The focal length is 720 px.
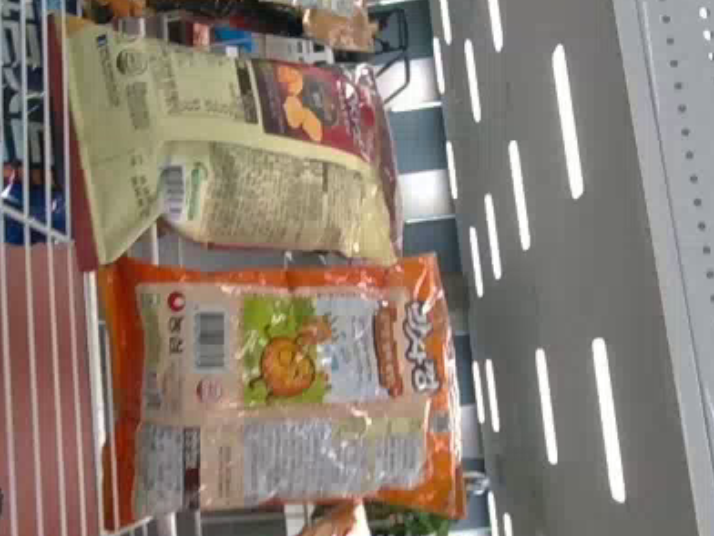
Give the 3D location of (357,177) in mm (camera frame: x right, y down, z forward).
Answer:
(0, -61, 494)

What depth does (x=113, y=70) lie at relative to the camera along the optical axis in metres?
0.398

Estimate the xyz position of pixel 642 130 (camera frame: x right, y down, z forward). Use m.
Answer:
(0.185, -0.090, 0.497)

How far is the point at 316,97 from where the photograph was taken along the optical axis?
47.9 centimetres

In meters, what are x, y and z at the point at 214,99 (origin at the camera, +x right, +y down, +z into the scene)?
(-0.084, -0.098, 0.417)

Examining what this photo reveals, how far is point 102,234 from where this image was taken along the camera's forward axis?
1.266 ft

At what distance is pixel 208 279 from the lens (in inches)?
15.87

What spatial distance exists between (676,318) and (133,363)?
0.341 m

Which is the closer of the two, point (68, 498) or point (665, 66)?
point (68, 498)

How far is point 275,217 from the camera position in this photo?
44.9cm

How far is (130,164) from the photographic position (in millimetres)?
390

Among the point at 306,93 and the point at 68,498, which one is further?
the point at 306,93

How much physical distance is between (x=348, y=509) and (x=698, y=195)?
302 mm

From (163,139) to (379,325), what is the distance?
0.549 ft

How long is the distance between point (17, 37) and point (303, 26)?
0.189 meters

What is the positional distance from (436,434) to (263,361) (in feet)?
0.402

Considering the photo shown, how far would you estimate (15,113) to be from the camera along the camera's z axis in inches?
17.17

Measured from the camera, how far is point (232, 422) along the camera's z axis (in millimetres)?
397

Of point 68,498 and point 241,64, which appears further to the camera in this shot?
point 241,64

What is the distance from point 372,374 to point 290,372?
52 mm

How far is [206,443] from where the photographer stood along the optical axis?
0.394 meters
